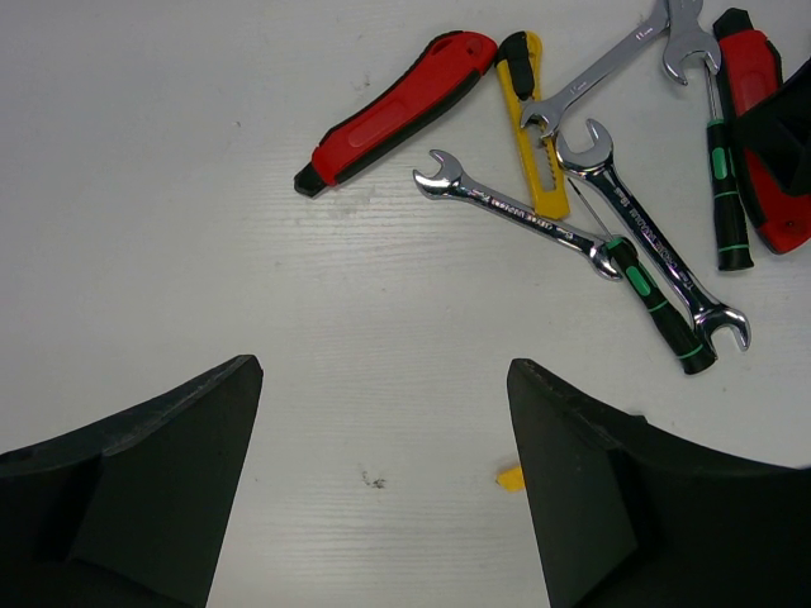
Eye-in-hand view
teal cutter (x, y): Teal cutter not visible.
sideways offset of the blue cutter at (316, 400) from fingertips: Not in frame.
